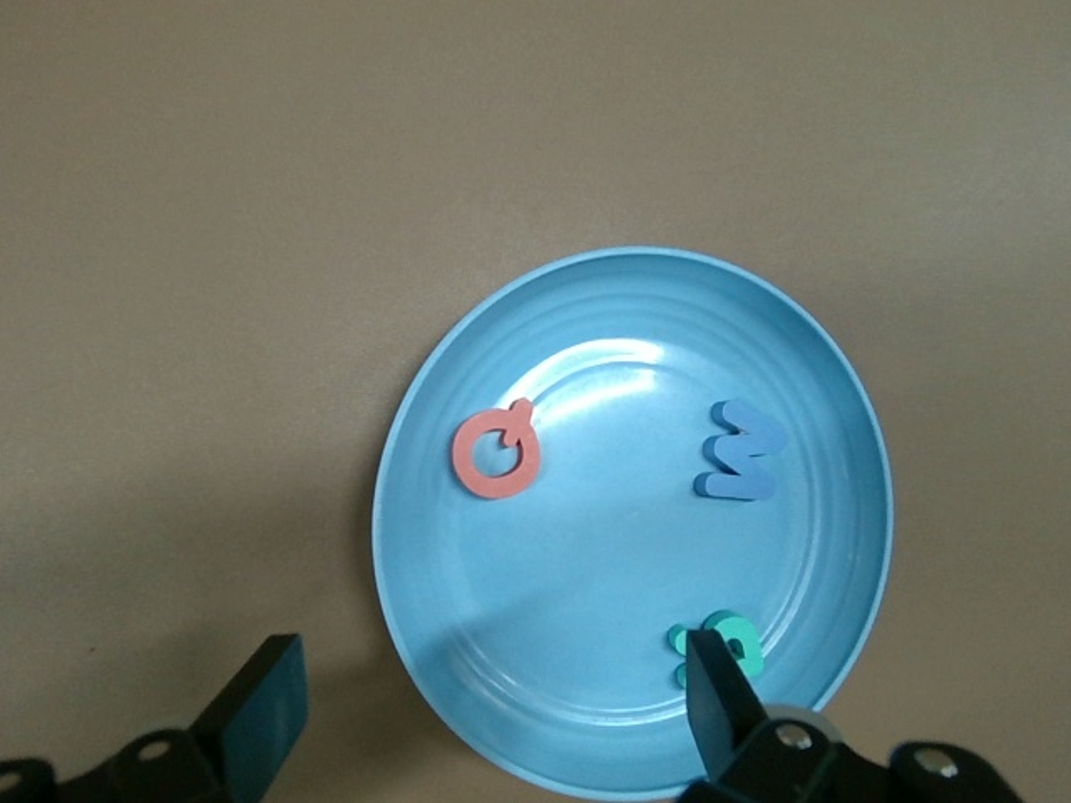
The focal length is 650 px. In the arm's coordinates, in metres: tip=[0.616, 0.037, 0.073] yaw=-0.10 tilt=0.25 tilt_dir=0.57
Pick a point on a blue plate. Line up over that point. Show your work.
Blue plate: at (532, 603)
Spot straight below the gripper: (468, 577)
Offset right in the picture ≈ 0.023 m
Offset up in the picture ≈ -0.012 m
Picture right, in the arm's axes = (cos(yaw), sin(yaw)) = (cos(-0.10), sin(-0.10)) = (0.995, -0.100)
Picture up, in the arm's axes = (-sin(yaw), cos(yaw)) = (0.100, 0.995)
Move = offset right * picture right + offset up * picture up = 0.023 * (0.995, -0.100) + (-0.012) * (0.100, 0.995) = (0.022, -0.014) m
Goal = tip + move = (0.616, 0.037) + (0.022, -0.014) = (0.638, 0.023) m
Distance to move = sqrt(0.022^2 + (-0.014)^2) = 0.026 m
Lined up already (within 0.02 m)? 0.026 >= 0.02, so no
